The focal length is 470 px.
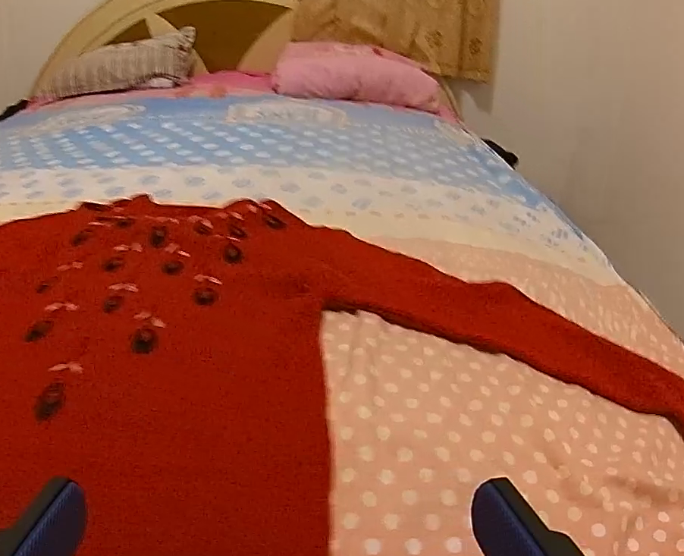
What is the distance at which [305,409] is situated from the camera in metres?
0.295

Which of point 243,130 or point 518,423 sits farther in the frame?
point 243,130

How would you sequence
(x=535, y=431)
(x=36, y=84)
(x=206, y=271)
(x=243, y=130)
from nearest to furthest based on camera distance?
(x=535, y=431) → (x=206, y=271) → (x=243, y=130) → (x=36, y=84)

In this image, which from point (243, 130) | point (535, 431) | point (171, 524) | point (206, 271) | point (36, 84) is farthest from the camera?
point (36, 84)

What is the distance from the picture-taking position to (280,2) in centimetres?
167.2

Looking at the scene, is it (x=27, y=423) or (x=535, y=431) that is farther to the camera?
(x=535, y=431)

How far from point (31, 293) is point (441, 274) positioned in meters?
0.412

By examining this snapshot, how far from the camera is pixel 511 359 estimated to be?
37.0 centimetres

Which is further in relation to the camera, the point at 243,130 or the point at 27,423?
the point at 243,130

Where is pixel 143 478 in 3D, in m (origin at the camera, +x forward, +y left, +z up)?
(0.237, 0.115, -0.115)

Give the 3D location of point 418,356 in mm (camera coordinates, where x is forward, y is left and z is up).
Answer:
(362, -61, -61)

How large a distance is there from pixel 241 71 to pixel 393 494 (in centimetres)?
189.7

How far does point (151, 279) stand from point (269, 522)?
0.873ft

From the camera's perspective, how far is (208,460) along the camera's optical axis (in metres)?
0.255

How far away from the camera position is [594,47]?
5.656 feet

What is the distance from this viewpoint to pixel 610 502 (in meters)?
0.242

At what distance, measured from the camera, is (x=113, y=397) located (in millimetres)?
285

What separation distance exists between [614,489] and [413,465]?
5.67 inches

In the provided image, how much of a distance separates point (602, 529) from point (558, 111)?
2.118 metres

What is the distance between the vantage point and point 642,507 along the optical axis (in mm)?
238

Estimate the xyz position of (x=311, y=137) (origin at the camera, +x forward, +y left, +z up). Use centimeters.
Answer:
(95.7, 5.8, 29.7)

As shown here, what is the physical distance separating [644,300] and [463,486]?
50.7 cm

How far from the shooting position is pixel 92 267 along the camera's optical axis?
41.9cm
